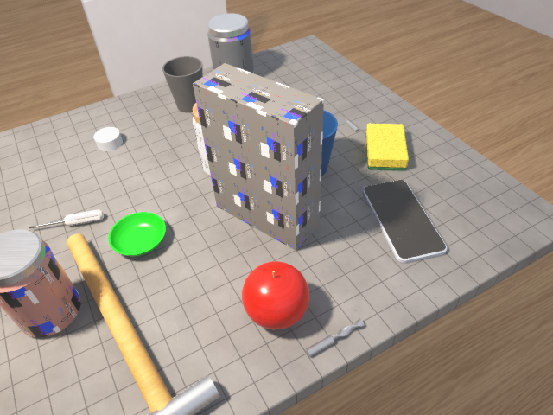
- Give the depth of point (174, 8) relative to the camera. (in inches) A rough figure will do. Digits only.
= 76
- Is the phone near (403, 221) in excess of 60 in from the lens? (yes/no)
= no
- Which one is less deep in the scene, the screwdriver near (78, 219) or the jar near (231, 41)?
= screwdriver
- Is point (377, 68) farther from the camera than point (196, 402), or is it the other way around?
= point (377, 68)
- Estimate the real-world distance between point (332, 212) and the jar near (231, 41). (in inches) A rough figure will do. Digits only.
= 16
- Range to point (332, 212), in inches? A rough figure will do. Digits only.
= 27
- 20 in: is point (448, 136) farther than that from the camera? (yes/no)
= yes
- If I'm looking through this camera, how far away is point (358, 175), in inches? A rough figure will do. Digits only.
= 29
